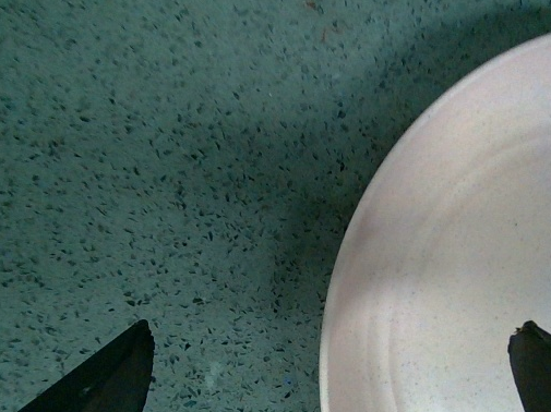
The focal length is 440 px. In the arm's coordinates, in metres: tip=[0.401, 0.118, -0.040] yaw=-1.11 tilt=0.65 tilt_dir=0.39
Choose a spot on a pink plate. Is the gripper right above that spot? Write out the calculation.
Pink plate: at (496, 220)
Where the gripper would land: (304, 324)
Gap right in the image ≈ 0.074 m
Gap up in the image ≈ 0.040 m
Image right, in the arm's axes = (cos(yaw), sin(yaw)) = (cos(-1.11), sin(-1.11)) = (0.445, -0.896)
Image up, in the arm's axes = (-sin(yaw), cos(yaw)) = (0.896, 0.445)
Move = gap right * image right + gap up * image up = 0.074 * (0.445, -0.896) + 0.040 * (0.896, 0.445) = (0.069, -0.049) m
New position = tip + move = (0.401, 0.118) + (0.069, -0.049) = (0.470, 0.069) m
Distance to move = sqrt(0.069^2 + (-0.049)^2) = 0.085 m
Lined up (within 0.02 m)? 0.085 >= 0.02, so no
